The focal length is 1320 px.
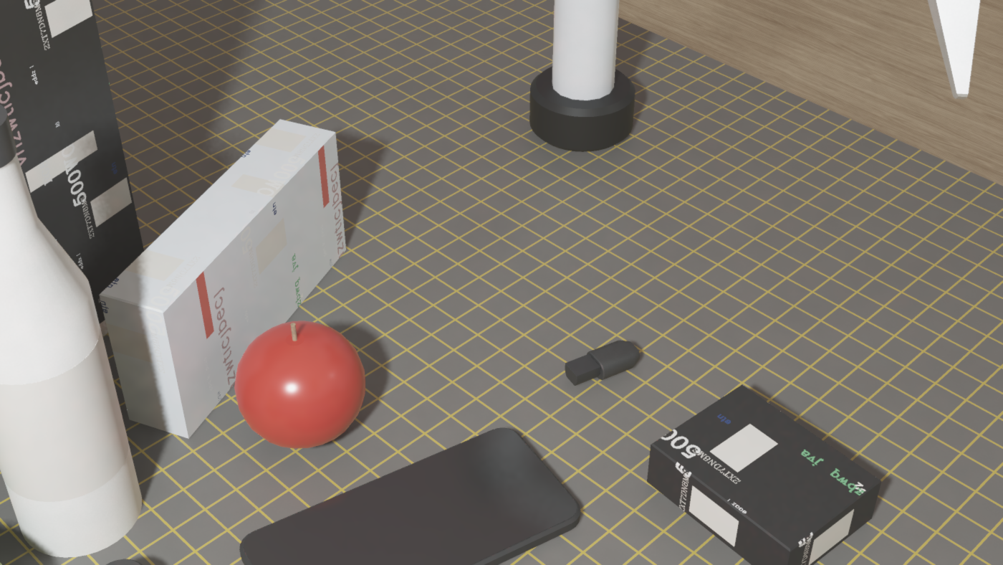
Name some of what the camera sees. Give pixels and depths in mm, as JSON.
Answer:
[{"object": "box", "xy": [762, 482], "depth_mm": 648}]

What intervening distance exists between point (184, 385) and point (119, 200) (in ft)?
0.41

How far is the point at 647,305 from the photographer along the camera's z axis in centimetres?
80.0

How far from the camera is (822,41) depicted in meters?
2.98

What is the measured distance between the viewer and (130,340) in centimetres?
68.0

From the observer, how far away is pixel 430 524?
0.65 metres

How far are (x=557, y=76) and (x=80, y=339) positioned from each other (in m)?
0.44

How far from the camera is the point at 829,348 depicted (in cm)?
77.0

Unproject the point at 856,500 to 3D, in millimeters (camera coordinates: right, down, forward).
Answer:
(172, 105, 640)

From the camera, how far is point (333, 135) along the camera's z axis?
786 millimetres

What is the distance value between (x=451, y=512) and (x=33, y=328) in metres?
0.22

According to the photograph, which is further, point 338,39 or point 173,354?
point 338,39

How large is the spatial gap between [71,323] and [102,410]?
0.185 ft

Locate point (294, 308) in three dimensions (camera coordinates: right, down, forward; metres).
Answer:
(-0.124, 0.016, 0.793)

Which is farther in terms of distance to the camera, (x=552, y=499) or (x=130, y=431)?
(x=130, y=431)

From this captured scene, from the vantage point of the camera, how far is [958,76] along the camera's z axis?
585mm

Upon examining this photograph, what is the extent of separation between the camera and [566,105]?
91.5 cm

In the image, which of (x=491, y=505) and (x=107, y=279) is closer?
(x=491, y=505)
